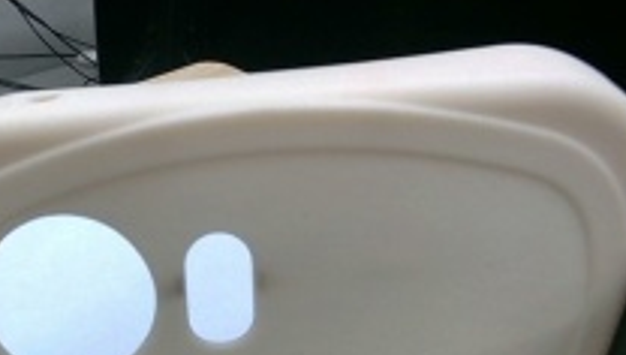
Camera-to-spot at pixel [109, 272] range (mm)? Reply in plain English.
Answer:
The spot at pixel [109, 272] sits about 346 millimetres away.
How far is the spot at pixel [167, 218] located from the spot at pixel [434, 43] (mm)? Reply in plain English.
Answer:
Approximately 1046 millimetres.
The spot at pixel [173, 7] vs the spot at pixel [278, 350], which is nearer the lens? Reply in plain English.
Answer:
The spot at pixel [278, 350] is closest.
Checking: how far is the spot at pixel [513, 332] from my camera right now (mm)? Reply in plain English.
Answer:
Approximately 84 millimetres.
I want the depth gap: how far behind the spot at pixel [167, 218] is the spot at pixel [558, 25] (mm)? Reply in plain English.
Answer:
The spot at pixel [558, 25] is 863 millimetres farther back.
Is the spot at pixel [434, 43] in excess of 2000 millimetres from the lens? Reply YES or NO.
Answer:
NO
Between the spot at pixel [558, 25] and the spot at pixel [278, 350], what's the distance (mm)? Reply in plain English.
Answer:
approx 940 millimetres
